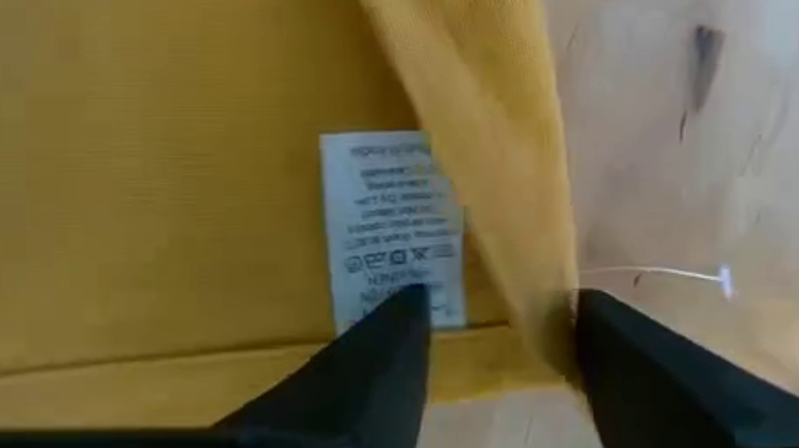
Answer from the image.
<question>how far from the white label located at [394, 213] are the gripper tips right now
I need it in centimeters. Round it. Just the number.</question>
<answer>3</answer>
